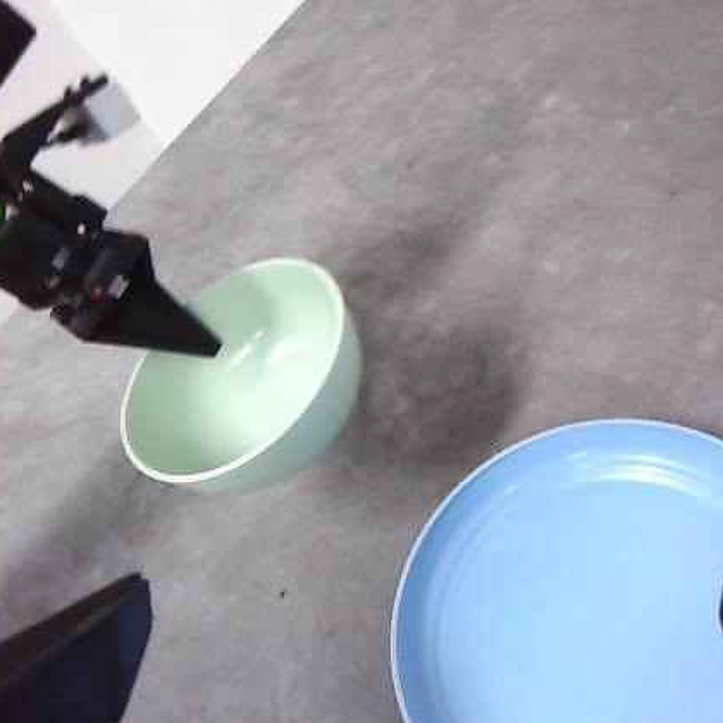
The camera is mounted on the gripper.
Is the bowl located at (236, 420)'s pixel x-coordinate less than half the image width?
=> Yes
A hand reaching in from which edge of the photo is less likely to knock the bowl located at (236, 420), right or left?
=> Right
